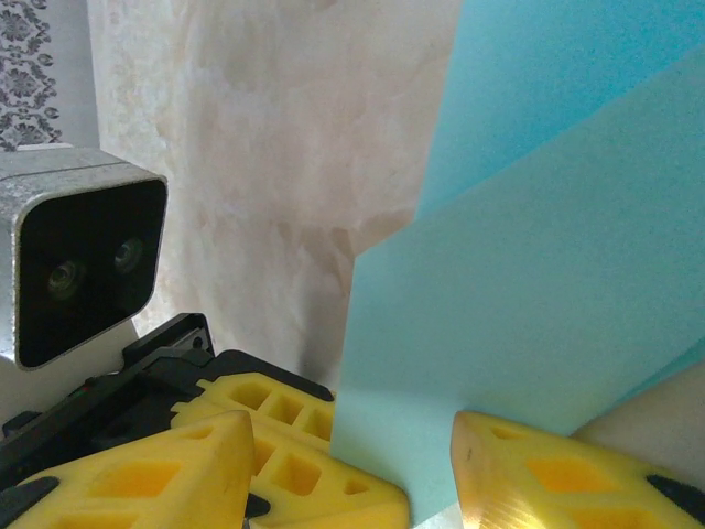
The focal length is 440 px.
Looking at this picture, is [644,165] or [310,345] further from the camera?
[310,345]

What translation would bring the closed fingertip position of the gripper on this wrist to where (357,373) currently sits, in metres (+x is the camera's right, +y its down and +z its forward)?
(0.000, -0.012, 0.003)

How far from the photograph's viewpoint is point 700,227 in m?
0.059

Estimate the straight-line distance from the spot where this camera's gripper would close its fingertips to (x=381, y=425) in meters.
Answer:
0.009

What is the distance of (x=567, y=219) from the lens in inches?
2.67

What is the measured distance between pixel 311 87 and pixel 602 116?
0.097 m

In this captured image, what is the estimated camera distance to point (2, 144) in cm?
50.5

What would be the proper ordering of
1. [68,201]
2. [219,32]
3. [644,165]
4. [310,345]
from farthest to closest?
[219,32] > [310,345] > [68,201] > [644,165]

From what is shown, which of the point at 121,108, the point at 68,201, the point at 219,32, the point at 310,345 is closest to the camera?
the point at 68,201

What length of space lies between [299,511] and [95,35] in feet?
1.713

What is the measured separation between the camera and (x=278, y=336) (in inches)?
7.00

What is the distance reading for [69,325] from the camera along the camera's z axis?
10.8 centimetres

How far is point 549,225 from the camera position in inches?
2.74

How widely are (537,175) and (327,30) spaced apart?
0.290 feet

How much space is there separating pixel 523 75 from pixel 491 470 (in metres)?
0.068

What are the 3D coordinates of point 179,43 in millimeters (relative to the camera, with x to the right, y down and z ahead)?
(-96, -124, 236)

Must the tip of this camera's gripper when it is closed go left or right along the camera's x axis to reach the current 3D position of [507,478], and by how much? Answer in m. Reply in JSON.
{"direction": "right", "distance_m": 0.023}

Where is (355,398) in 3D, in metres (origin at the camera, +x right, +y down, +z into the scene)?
(0.001, 0.030, 0.100)

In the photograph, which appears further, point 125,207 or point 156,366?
point 156,366

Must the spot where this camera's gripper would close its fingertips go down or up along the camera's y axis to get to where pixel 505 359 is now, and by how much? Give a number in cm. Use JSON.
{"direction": "up", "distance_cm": 1.9}

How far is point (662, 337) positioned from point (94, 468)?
0.292 ft

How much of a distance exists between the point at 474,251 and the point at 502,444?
0.034 metres

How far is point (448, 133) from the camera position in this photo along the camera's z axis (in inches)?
3.60

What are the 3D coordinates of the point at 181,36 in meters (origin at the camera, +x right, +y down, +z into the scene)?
(-0.093, -0.126, 0.233)

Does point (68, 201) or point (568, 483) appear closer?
point (568, 483)

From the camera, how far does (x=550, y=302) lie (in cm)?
7.3

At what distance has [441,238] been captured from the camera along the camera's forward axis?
0.261 feet
